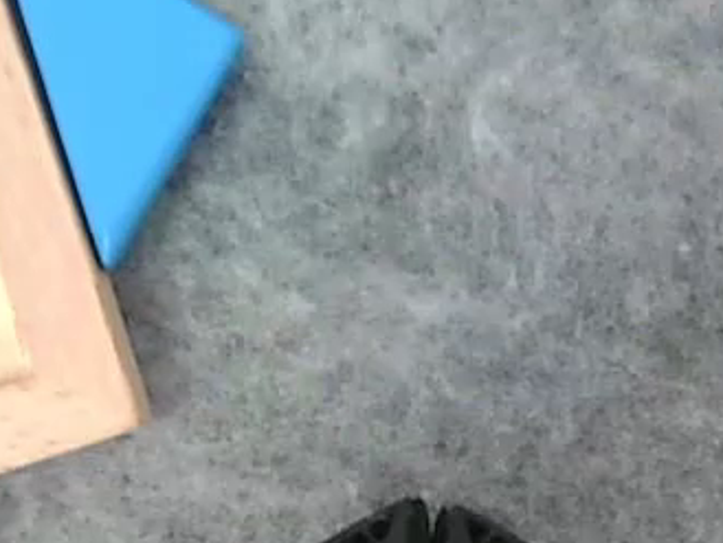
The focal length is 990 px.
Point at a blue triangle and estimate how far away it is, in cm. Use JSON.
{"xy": [97, 56], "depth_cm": 12.4}
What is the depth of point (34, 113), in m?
0.12
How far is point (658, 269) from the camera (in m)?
0.14
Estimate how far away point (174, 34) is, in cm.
12.6
